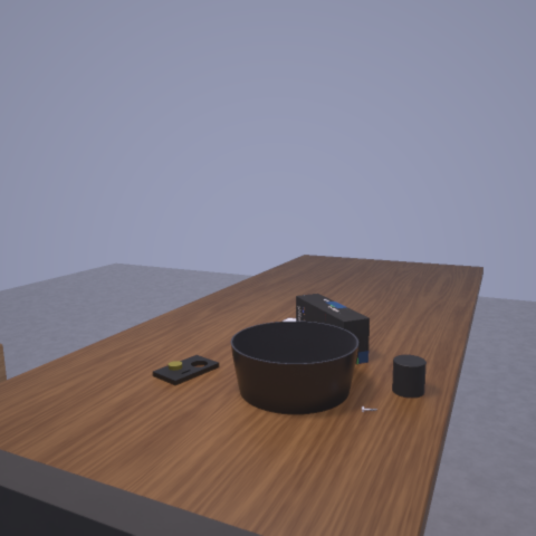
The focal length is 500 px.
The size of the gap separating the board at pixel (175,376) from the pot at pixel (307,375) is 6.4 centimetres.
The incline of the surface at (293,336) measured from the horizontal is 82 deg.
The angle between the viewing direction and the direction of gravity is 79 deg.
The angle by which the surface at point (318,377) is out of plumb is 8 deg.
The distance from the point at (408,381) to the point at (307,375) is 16.4 centimetres.
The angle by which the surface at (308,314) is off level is 90 deg.
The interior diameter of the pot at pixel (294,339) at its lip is 18.6 centimetres.
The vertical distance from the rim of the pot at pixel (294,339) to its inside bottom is 7.5 centimetres.
